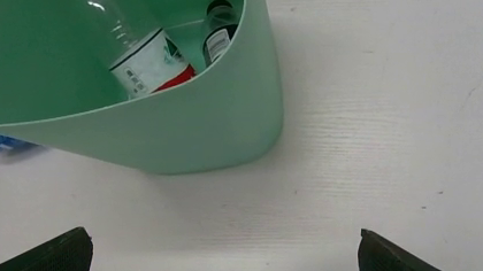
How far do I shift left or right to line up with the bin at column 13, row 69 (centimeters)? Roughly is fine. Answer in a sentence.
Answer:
The lateral shift required before the jaws line up with the bin is 17 centimetres to the left.
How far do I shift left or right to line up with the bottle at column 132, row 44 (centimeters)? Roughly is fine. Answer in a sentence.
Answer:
The lateral shift required before the jaws line up with the bottle at column 132, row 44 is 9 centimetres to the left.
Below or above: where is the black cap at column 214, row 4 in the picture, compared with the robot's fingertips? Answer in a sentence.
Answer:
The black cap at column 214, row 4 appears above the robot's fingertips in the picture.
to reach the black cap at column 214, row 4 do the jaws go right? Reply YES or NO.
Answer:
NO.
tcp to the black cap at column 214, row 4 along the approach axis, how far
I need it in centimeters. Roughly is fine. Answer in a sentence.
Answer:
Projected onto the approach axis, the distance from the fingertips to the black cap at column 214, row 4 comes to 37 centimetres.
